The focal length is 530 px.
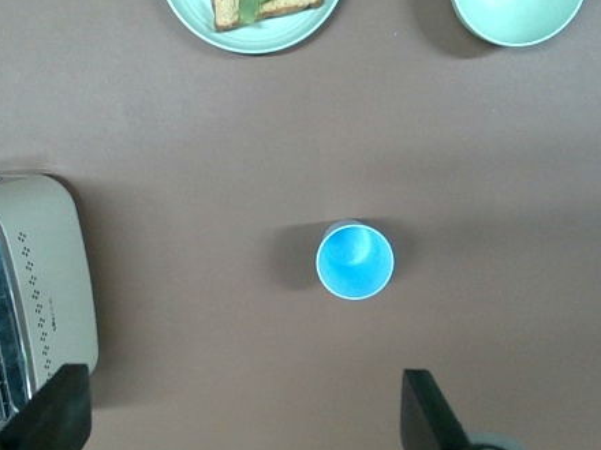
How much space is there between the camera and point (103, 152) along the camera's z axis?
0.582 meters

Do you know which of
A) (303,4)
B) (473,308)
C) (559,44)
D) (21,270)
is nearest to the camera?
(21,270)

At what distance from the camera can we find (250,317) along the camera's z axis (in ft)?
2.058

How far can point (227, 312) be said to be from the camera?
0.625 m

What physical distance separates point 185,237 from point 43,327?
183 millimetres

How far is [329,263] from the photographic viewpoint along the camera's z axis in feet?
1.962

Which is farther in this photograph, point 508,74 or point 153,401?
point 153,401

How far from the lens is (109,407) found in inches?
25.33

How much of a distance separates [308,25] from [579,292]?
44.1 centimetres

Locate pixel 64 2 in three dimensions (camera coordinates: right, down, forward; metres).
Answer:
(-0.255, -0.241, 0.548)

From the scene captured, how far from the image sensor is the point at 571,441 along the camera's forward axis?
675 mm

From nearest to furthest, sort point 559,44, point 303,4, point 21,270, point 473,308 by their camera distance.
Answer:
point 21,270 < point 303,4 < point 559,44 < point 473,308

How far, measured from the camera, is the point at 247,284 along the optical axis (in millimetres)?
620

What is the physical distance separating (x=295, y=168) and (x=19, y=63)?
32.5 cm

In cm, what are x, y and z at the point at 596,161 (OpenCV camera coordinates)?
(33.4, -7.2, 60.5)

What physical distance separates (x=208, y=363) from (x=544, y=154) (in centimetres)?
45.8

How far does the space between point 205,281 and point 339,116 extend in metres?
0.244

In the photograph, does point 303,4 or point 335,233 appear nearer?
point 303,4

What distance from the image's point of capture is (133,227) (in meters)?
0.601

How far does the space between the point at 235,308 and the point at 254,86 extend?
0.257 metres

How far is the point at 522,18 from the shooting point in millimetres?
557

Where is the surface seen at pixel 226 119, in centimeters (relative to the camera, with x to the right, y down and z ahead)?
(-8.3, -11.8, 58.0)

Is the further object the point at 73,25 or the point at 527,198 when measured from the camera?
the point at 527,198
